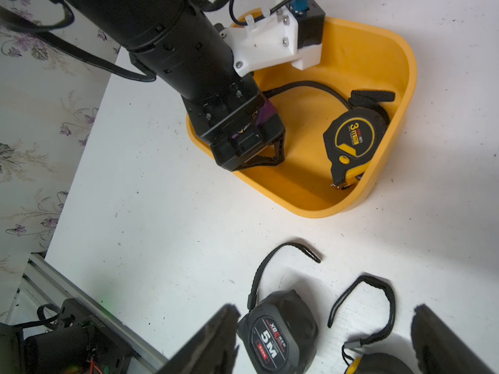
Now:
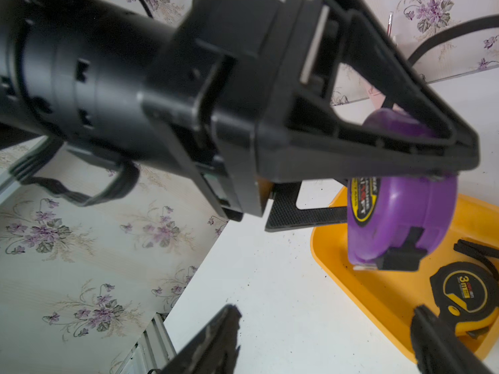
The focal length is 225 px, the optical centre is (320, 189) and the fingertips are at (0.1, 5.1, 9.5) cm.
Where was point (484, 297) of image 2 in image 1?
[371, 138]
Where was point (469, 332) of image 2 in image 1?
[357, 176]
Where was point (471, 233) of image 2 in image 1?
[365, 81]
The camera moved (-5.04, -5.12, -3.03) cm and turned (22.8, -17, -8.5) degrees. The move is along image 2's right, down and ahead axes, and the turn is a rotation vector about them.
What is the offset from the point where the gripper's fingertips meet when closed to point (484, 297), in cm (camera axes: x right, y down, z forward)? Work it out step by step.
In image 1: (371, 138)
Lens distortion: small, but non-square pixels can throw off triangulation
Estimated depth ≈ 21.6 cm
Right of the camera ≈ 15.8 cm
Down from the camera ≈ 9.7 cm
Offset = (right, down, depth) − fingertips = (15.8, 9.7, 21.6) − (0.1, 5.1, 9.5) = (15.7, 4.6, 12.1) cm
Would closing now pinch that exact spot? no
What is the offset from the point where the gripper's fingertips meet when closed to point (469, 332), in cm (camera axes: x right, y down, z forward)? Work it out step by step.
In image 1: (357, 176)
Lens distortion: small, but non-square pixels can throw off triangulation
Estimated depth ≈ 21.4 cm
Right of the camera ≈ 14.2 cm
Down from the camera ≈ 12.8 cm
Offset = (right, down, depth) − fingertips = (14.2, 12.8, 21.4) − (0.1, 5.1, 9.5) = (14.1, 7.7, 11.9) cm
Would closing now pinch that exact spot? no
